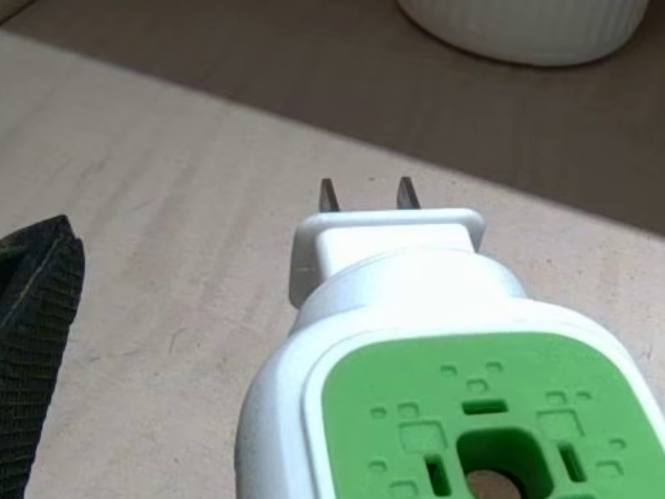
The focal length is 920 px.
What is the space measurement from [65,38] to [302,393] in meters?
0.235

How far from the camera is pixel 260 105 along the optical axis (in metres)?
0.278

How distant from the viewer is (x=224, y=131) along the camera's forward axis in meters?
0.267

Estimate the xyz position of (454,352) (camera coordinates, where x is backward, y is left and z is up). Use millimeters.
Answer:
(-99, -13, -11)

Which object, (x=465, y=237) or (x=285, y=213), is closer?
(x=465, y=237)

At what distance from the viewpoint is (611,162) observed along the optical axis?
271 mm

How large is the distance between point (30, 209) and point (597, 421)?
17.8 centimetres

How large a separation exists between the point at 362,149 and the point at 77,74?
0.091 metres

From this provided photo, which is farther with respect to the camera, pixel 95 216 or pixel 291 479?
pixel 95 216

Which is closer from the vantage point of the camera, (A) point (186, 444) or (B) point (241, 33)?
(A) point (186, 444)

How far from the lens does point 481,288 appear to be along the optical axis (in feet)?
0.361

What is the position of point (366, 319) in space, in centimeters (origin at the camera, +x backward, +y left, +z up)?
(-10.3, -0.4, -0.8)

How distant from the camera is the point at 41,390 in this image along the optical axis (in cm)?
10.2

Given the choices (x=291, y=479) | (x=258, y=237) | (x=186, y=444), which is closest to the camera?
(x=291, y=479)

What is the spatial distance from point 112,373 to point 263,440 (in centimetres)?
11.1

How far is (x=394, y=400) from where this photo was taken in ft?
0.305

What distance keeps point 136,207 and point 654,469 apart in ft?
0.567

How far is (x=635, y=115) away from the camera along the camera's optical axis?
291 millimetres

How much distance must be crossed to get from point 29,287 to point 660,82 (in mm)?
260

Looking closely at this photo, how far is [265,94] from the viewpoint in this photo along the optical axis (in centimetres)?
28.4

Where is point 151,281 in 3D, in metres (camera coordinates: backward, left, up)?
(-0.218, 0.043, -0.007)

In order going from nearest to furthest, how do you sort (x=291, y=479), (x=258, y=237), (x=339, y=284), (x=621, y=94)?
(x=291, y=479) < (x=339, y=284) < (x=258, y=237) < (x=621, y=94)

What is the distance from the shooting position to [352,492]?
0.084 meters
